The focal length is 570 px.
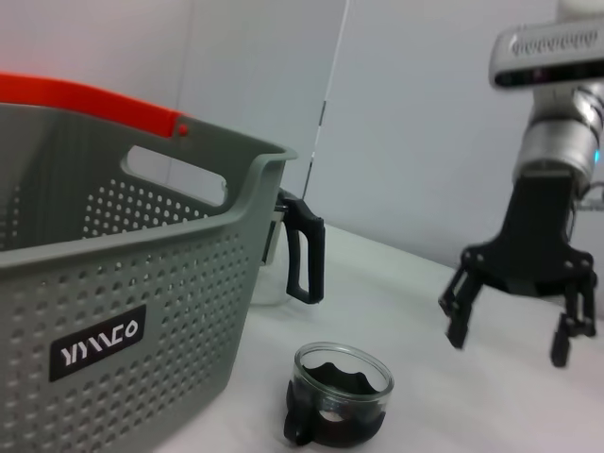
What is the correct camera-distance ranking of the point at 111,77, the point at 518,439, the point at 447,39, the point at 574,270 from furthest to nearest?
1. the point at 447,39
2. the point at 111,77
3. the point at 518,439
4. the point at 574,270

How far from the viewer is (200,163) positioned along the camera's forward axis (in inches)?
18.44

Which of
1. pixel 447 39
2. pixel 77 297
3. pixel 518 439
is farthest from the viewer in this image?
pixel 447 39

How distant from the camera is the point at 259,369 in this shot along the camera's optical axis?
498 millimetres

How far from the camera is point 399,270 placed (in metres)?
0.86

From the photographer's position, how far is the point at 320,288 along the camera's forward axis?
0.60 m

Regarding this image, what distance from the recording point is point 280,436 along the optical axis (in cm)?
41.6

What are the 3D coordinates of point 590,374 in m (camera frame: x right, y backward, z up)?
(0.331, -0.652, -0.161)

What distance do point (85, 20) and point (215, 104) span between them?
228mm

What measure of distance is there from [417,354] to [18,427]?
1.394ft

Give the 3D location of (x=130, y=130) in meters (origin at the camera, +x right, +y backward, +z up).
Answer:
(-0.142, -0.496, 0.086)

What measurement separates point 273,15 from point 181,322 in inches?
22.23

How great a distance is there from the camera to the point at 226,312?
388 mm

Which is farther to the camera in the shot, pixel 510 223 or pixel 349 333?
pixel 349 333

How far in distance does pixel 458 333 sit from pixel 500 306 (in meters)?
0.38

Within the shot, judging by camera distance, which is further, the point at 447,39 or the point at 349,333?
the point at 447,39

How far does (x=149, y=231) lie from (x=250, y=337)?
0.946 feet

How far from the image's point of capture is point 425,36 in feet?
3.03

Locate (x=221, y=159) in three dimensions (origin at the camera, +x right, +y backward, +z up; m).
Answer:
(-0.059, -0.456, 0.057)

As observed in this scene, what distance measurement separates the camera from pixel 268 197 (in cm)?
38.5

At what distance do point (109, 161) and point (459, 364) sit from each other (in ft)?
1.30

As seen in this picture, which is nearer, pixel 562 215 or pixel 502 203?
pixel 562 215

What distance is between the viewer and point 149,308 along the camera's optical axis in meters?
0.31
